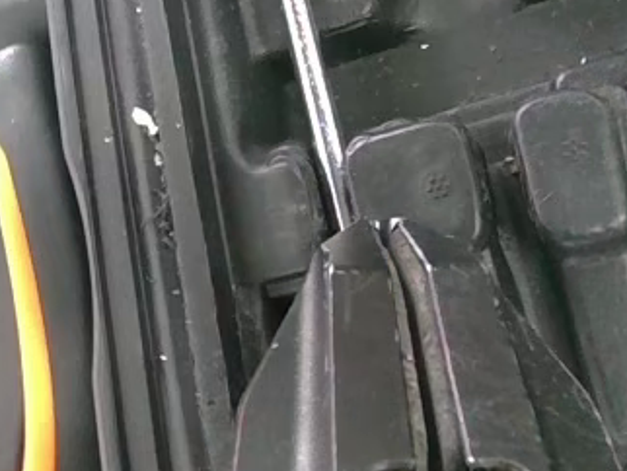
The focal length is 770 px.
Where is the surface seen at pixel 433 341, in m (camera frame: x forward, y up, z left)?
(0.069, -0.009, -0.011)

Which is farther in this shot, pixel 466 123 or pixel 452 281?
pixel 466 123

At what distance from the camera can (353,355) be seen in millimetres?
68

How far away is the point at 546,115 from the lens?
0.324ft

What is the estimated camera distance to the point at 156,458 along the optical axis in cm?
10.4

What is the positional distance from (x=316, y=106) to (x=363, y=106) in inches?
0.48

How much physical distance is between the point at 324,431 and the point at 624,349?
0.168ft

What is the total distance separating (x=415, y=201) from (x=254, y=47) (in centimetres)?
3.9

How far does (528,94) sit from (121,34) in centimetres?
6.2

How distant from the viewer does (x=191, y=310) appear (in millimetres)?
106

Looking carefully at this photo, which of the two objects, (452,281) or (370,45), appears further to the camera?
(370,45)

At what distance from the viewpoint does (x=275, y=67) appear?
0.123 meters

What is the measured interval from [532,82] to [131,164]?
0.062 metres

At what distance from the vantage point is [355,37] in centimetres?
12.1

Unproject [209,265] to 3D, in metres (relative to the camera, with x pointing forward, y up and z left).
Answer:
(0.107, -0.004, 0.014)

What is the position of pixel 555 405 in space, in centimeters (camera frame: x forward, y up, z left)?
(6.5, -1.4, -2.0)

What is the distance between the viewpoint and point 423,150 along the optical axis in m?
0.104

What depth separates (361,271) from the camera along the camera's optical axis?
0.083 m

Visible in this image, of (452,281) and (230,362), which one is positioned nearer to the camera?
(452,281)

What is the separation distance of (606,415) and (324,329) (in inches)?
1.80

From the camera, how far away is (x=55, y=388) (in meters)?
0.112
